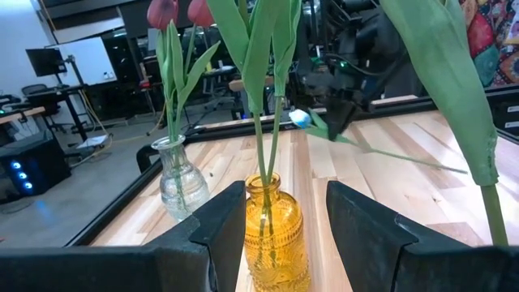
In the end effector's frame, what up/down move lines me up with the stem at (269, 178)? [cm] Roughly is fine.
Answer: 5 down
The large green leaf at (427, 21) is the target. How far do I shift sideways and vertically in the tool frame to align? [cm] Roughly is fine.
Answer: 5 right, 7 up
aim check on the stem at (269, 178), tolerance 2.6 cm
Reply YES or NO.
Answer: NO
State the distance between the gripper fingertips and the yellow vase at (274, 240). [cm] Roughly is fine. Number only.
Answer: 14
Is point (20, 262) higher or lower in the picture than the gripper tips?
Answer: lower
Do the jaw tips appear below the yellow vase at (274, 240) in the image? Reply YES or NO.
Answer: NO
